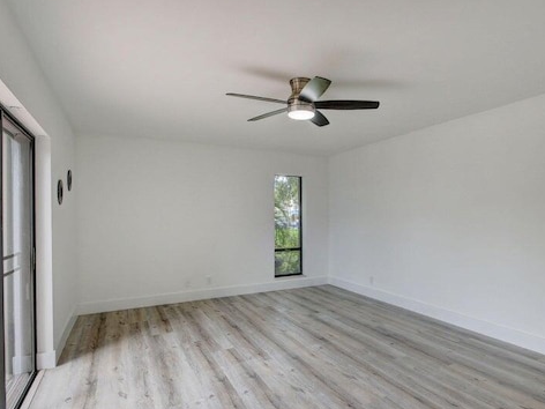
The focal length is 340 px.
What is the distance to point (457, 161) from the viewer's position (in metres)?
4.07

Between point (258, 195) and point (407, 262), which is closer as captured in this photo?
point (407, 262)

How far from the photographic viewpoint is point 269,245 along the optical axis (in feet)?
20.5

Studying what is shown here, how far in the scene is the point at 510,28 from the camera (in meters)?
1.98

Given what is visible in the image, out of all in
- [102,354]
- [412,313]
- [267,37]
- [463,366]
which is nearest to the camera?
[267,37]

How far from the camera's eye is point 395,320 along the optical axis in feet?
14.3

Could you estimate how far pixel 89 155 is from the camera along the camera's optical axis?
510 cm

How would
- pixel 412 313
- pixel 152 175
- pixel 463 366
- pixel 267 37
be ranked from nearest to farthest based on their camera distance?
pixel 267 37, pixel 463 366, pixel 412 313, pixel 152 175

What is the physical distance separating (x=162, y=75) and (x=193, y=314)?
10.6ft

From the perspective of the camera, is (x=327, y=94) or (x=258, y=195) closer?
(x=327, y=94)

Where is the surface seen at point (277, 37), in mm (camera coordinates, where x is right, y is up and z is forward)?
(41, 1082, 2198)

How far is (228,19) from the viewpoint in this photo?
2017 millimetres

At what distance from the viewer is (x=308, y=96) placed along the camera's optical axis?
2.67 meters

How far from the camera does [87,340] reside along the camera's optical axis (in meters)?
4.02

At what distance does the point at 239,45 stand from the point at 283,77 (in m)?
0.60

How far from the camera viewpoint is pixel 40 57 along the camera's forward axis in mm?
2591

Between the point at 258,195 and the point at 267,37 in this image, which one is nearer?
the point at 267,37

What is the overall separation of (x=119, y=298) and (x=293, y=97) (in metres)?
4.05

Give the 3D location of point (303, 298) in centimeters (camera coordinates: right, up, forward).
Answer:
(52, -154, 562)

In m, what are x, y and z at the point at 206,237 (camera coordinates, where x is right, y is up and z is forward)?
(-1.06, -0.54, 5.76)

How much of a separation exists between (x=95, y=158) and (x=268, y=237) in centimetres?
297

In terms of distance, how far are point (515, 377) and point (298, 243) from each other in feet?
13.7

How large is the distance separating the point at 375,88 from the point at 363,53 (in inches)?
28.7
